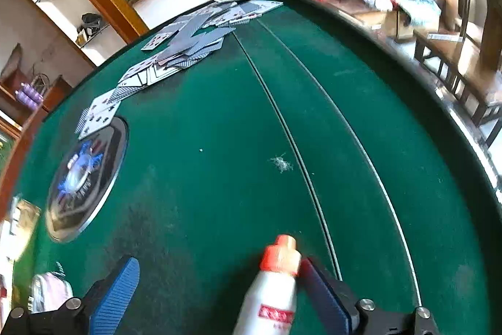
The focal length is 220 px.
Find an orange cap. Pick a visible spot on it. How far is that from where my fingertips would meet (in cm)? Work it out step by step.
Where the fingertips would meet: at (220, 257), depth ~ 12.9 cm
Orange cap: at (281, 257), depth ~ 10.6 cm
Forward = object depth - fingertip depth = 10.6 - 12.9 = -2.3 cm
Right of the fingertips ~ 3.0 cm
Down from the fingertips ~ -0.6 cm
Straight-line distance = sqrt(forward**2 + right**2 + down**2) = sqrt((-2.3)**2 + 3.0**2 + (-0.6)**2) = 3.8 cm
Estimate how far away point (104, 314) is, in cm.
7.0
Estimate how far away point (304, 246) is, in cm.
12.4
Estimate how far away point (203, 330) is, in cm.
12.6
